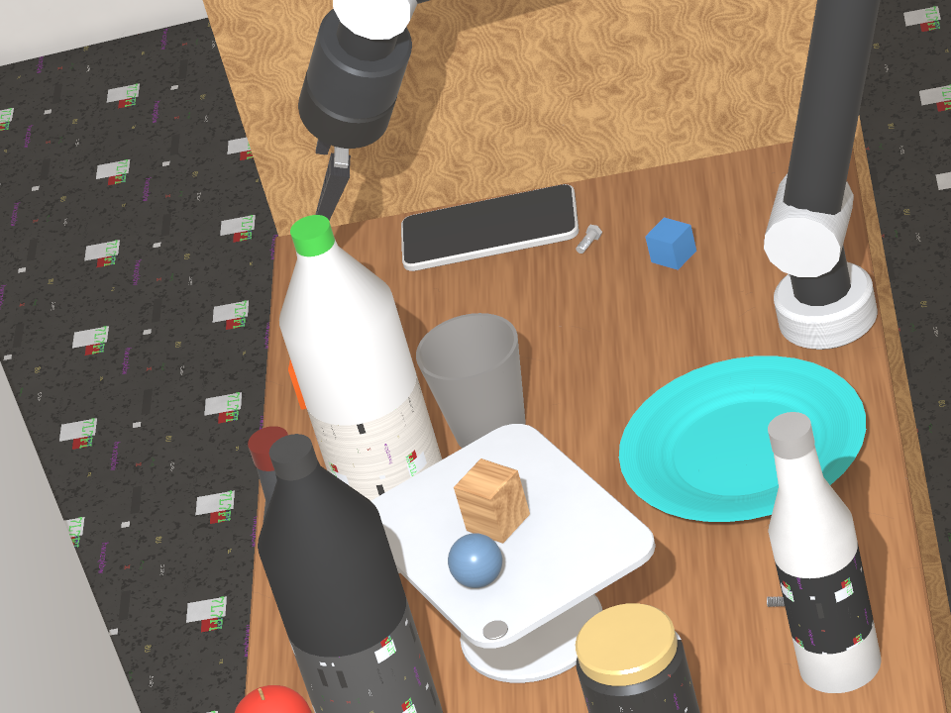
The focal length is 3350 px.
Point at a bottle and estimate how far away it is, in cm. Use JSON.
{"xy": [340, 591], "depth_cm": 229.8}
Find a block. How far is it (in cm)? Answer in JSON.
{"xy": [491, 500], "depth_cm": 243.3}
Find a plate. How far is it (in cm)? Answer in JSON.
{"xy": [725, 439], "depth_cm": 265.7}
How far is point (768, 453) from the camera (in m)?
2.633
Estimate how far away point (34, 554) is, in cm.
311.6
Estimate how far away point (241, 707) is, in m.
2.470
